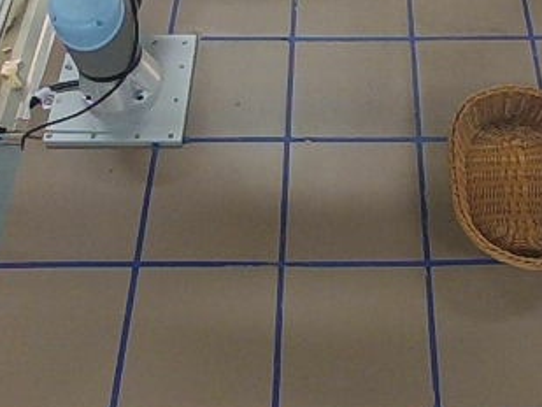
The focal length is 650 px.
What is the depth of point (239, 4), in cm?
134.8
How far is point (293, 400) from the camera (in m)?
0.956
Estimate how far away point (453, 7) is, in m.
1.342
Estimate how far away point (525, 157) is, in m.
1.142
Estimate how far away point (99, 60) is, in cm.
107.7
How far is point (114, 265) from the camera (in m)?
1.061
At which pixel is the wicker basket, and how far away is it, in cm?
(535, 204), 109.6 cm
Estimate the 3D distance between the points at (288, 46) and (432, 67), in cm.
28.9
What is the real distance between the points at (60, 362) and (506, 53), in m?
0.958
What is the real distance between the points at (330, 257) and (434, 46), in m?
0.493
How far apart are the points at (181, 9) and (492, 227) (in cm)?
77.2
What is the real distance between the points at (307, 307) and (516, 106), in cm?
51.5
